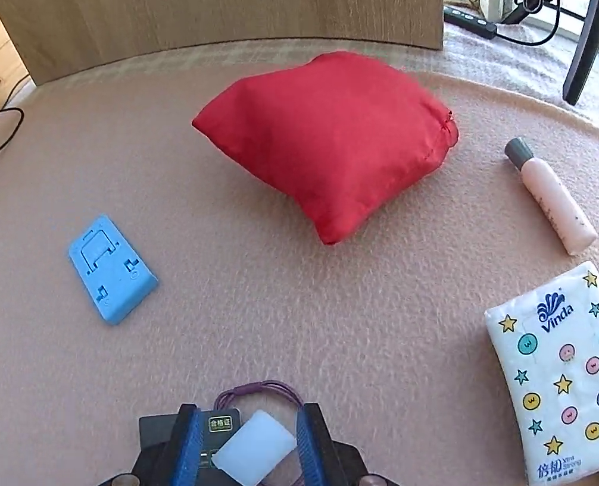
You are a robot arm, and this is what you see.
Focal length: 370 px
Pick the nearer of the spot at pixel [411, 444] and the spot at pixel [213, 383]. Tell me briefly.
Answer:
The spot at pixel [411, 444].
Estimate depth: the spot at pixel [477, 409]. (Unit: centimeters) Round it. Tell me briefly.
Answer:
Maybe 13 cm.
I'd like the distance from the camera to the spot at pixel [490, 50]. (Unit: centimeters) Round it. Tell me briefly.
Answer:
Its depth is about 27 cm.
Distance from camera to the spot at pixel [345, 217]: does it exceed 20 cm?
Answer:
no
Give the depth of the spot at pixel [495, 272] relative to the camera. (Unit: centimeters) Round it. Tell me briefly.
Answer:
The camera is 16 cm from the spot at pixel [495, 272].
